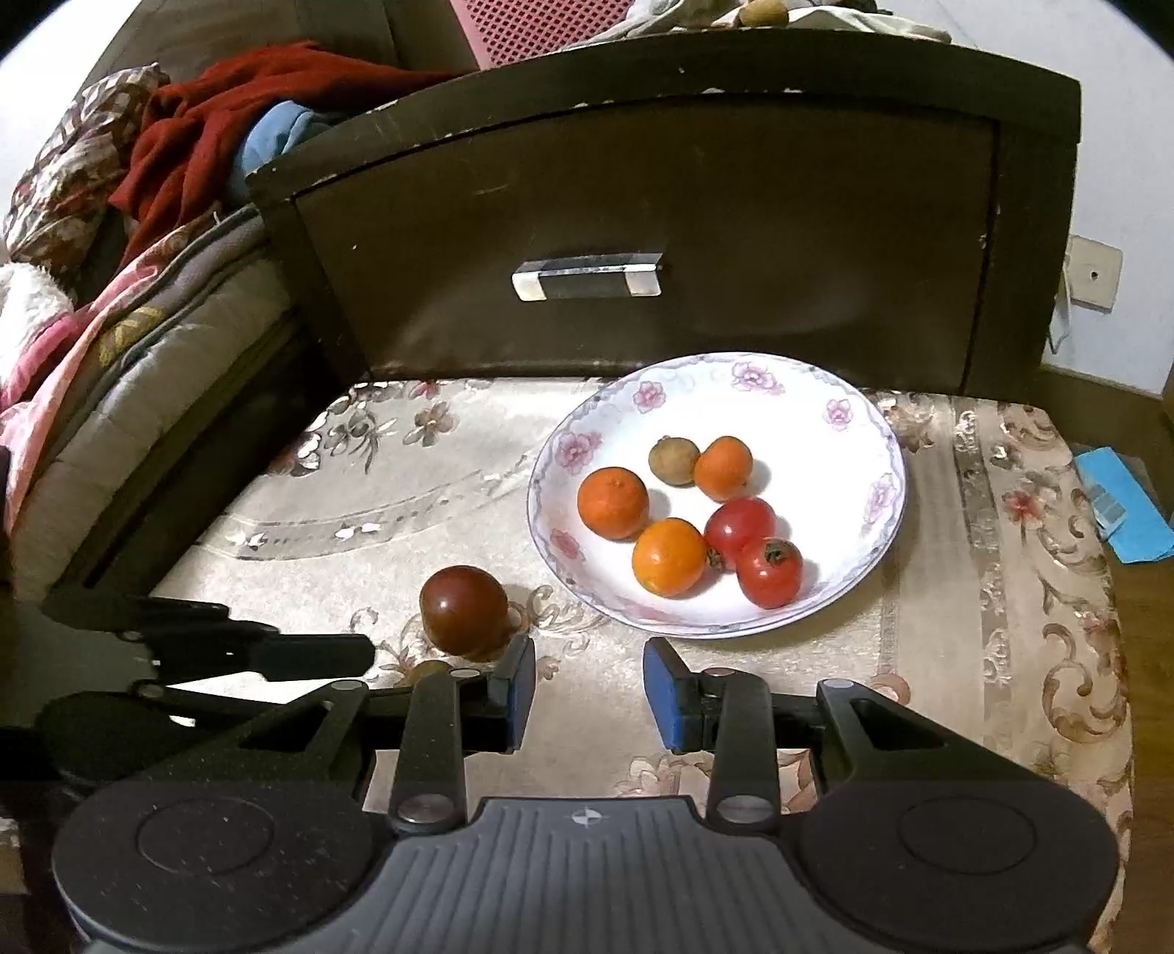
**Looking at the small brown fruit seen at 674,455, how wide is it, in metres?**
0.023 m, roughly.

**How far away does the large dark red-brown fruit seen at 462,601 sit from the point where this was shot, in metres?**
It's about 0.238 m away.

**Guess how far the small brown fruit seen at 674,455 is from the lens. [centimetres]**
Its depth is about 27.2 cm.

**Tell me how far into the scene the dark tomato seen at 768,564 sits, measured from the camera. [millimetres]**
201 mm, roughly.

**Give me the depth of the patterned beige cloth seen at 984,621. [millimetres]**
Around 192 mm.

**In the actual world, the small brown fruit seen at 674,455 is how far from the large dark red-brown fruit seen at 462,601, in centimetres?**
12.6 cm or so.

